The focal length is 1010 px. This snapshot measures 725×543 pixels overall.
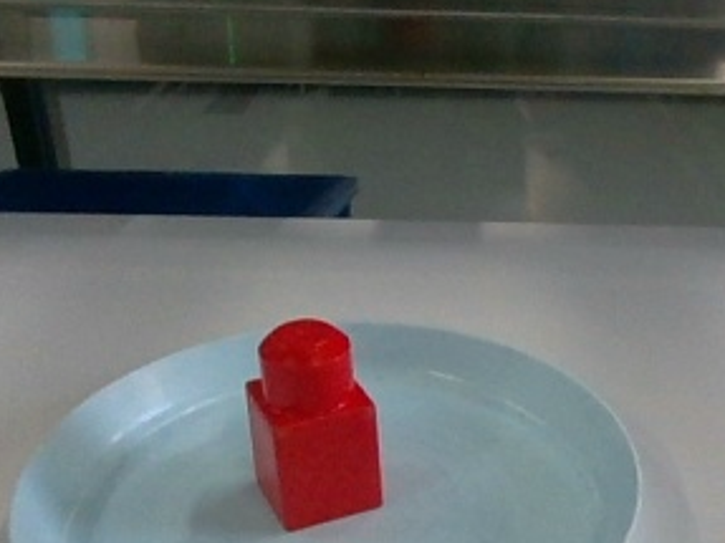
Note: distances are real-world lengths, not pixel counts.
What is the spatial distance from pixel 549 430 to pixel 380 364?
0.239 ft

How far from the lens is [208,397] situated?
371mm

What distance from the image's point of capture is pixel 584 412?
33.9cm

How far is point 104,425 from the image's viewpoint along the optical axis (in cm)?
34.3

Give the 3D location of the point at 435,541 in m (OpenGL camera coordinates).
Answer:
(0.022, -0.082, -0.300)

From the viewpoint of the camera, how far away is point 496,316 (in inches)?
17.52

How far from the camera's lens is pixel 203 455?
1.129 feet

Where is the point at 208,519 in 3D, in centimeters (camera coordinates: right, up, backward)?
(-4.8, -7.7, -31.6)

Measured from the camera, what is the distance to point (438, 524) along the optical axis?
1.008 ft

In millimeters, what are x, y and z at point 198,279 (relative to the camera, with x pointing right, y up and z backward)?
(-75, -5, -491)

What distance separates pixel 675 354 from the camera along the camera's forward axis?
1.342 feet

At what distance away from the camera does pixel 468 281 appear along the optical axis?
0.481 meters

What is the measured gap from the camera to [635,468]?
0.304 metres
